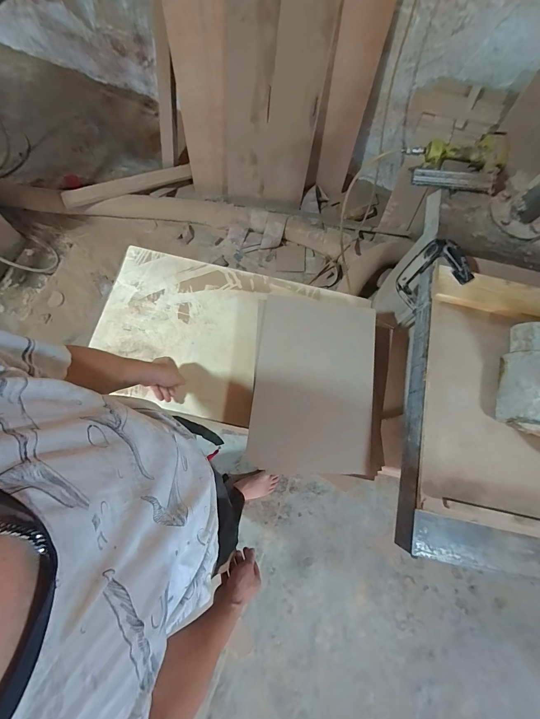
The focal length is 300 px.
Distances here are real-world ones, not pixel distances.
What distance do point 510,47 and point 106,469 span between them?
5.720 feet

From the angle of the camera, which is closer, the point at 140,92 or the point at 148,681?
the point at 148,681

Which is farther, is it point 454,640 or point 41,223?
point 41,223

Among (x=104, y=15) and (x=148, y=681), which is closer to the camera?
(x=148, y=681)

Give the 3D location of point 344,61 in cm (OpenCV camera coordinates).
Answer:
(30.7, -122.4, 124.9)

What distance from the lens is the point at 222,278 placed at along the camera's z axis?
3.042 feet

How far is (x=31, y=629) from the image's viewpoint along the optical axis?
15.6 cm

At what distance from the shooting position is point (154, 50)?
1691mm

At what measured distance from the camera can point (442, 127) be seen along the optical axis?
124.0 centimetres

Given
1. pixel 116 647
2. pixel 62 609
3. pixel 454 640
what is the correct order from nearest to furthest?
pixel 62 609 < pixel 116 647 < pixel 454 640

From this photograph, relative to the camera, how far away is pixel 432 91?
126.8 centimetres

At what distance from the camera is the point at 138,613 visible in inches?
9.03

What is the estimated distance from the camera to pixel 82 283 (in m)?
1.514

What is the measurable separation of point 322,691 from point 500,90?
2.384 metres

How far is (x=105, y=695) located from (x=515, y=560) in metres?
0.705

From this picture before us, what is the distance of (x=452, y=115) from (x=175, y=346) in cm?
140.5

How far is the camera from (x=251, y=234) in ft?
5.232

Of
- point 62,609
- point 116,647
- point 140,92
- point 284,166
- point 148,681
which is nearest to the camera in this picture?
point 62,609

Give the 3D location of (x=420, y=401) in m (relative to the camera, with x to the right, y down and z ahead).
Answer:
(0.328, 0.091, 0.663)

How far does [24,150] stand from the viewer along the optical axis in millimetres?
1670

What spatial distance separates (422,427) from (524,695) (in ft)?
4.589

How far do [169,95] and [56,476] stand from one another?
220.6 cm

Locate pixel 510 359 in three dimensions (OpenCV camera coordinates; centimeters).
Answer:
(49.3, 0.0, 62.4)
